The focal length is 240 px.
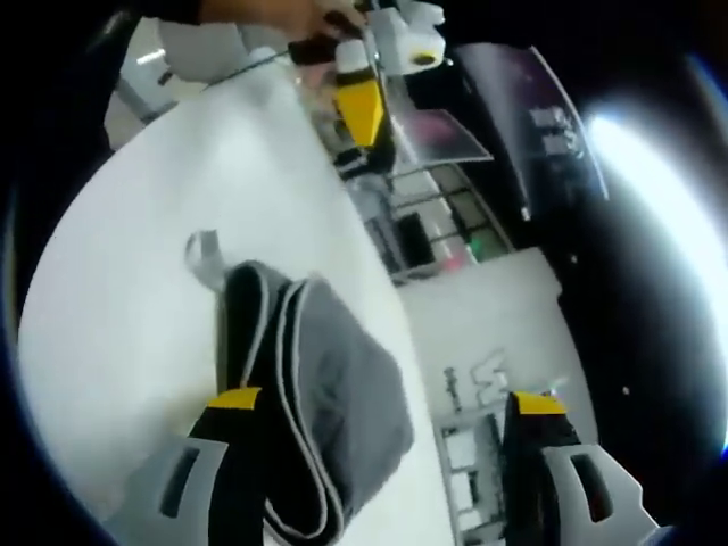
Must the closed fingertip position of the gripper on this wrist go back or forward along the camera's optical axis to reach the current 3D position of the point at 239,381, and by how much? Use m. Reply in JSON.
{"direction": "back", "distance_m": 0.025}

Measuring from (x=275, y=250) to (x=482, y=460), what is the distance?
2.893 m

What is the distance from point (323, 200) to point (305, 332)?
0.945ft

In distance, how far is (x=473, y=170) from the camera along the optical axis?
4.268 m

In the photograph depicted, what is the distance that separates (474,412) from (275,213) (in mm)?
2136

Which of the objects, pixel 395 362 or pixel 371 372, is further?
pixel 395 362

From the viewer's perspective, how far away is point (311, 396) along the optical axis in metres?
0.133

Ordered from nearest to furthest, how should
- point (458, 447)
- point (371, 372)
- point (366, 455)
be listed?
point (366, 455)
point (371, 372)
point (458, 447)

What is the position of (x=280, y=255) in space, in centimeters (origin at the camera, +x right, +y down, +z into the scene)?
(-8.7, -2.5, 19.8)

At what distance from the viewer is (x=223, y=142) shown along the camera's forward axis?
0.450 ft

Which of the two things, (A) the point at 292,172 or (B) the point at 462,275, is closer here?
(A) the point at 292,172

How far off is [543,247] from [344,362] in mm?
3446

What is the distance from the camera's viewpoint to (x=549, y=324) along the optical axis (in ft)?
7.887

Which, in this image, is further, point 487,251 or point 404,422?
point 487,251

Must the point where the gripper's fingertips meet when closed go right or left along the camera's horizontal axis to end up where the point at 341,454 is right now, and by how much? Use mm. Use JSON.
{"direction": "left", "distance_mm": 35}

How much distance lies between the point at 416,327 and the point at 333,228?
2.537 m

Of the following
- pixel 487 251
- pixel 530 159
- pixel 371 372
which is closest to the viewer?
pixel 371 372

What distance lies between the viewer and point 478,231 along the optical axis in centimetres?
388.4

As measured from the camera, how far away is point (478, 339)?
2608 millimetres

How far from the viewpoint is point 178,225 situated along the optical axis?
3.61 inches

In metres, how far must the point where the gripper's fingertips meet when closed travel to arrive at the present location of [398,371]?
0.278

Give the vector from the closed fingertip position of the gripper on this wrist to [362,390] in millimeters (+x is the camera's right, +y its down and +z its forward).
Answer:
(-27, 40, 72)

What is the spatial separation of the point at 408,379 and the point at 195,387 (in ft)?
2.231

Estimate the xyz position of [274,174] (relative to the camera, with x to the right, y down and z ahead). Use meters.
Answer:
(-0.112, -0.116, 0.220)

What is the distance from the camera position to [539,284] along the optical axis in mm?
2563

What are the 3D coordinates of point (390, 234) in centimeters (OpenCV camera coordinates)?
(11.3, -50.4, 245.2)

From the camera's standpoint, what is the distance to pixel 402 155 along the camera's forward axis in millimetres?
511
